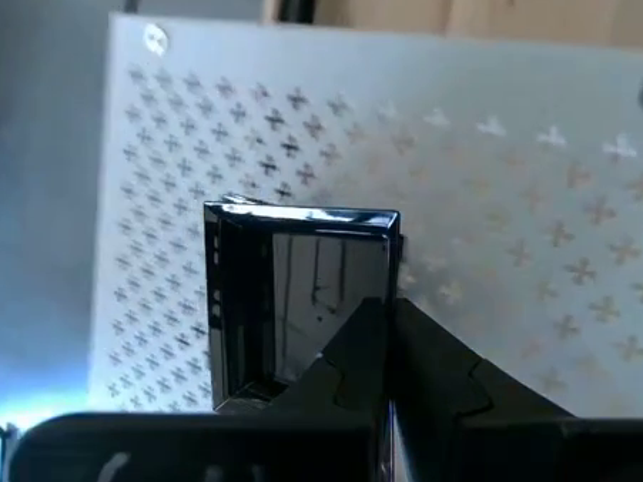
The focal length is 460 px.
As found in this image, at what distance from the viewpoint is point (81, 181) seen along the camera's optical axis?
1.825 m

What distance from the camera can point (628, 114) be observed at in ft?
0.344

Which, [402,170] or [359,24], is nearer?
[402,170]

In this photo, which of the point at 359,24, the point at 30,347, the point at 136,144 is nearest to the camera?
the point at 136,144

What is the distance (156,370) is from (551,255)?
0.554 feet

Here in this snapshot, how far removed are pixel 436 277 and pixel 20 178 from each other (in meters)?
2.329

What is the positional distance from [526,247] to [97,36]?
75.58 inches

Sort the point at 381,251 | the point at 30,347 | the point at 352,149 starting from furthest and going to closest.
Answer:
the point at 30,347
the point at 352,149
the point at 381,251

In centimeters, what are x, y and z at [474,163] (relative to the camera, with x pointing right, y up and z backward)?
(4.2, 2.1, -12.5)

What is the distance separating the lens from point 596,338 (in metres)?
0.114

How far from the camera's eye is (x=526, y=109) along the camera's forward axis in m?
0.116

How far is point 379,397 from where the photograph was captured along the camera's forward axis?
63 millimetres

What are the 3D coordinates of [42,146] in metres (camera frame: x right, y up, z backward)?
(-1.127, 0.384, -1.930)

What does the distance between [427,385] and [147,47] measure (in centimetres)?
16.9

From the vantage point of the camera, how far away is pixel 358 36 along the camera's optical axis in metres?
0.137

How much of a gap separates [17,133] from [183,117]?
2.235 meters

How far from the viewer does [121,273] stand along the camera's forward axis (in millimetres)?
210

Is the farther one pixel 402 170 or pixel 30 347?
pixel 30 347

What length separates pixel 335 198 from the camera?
0.148 m

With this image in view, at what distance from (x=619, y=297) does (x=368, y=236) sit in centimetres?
6.5

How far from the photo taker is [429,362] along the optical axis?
0.072 metres

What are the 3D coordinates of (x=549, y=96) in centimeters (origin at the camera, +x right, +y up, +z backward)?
(5.8, 3.7, -11.3)

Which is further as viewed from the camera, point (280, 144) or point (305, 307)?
point (280, 144)
